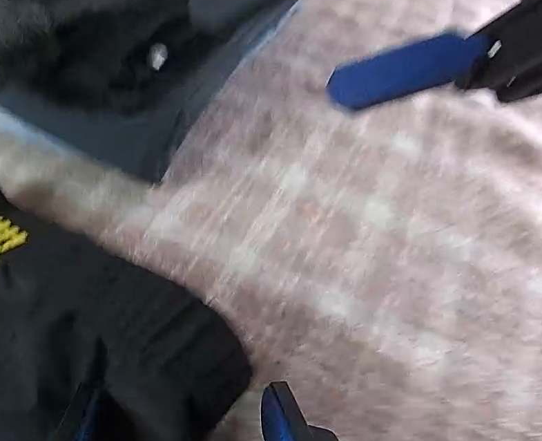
Operator: Can you tell how far the point at (12, 81) is from the camera?
Robot: 14.3 cm.
Operator: Give the pixel coordinates of a pink checked bed cover. (Use "NOT_FOUND" if it's out of view.)
Robot: (434, 322)
